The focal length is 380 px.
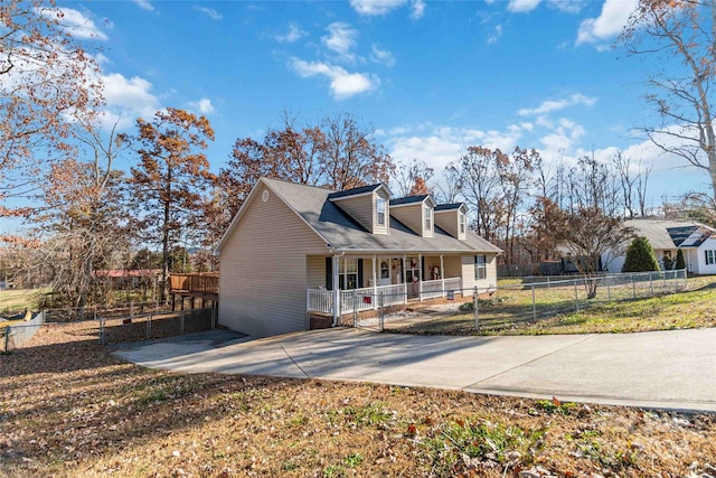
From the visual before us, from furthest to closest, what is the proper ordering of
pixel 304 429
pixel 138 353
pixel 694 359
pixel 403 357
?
pixel 138 353 → pixel 403 357 → pixel 694 359 → pixel 304 429

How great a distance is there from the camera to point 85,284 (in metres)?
24.0

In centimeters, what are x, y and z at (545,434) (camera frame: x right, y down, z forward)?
(195, 204, 392)

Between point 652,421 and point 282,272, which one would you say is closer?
point 652,421

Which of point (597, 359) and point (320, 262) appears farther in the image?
point (320, 262)

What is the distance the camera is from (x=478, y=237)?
27.3m

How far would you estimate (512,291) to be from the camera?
26.5 m

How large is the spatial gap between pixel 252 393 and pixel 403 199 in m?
16.8

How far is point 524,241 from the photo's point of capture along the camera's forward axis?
1861 inches

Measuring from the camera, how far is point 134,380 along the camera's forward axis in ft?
30.1

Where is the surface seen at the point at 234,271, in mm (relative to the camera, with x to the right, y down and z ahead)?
(-6628, 1739, 20188)

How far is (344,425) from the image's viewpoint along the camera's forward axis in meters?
4.89

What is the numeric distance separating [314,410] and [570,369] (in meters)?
4.23

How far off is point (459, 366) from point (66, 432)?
671cm

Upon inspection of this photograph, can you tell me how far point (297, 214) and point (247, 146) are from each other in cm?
1799

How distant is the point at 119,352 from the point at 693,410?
16.6m

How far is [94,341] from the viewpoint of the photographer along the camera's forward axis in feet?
54.9

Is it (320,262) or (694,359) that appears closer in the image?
(694,359)

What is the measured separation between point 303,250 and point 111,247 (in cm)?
1806

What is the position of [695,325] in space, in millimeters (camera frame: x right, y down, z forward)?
(7950, 2030, 8875)

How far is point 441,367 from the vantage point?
7293mm

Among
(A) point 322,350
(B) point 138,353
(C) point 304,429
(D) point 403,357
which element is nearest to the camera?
(C) point 304,429

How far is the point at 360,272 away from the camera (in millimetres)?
17688
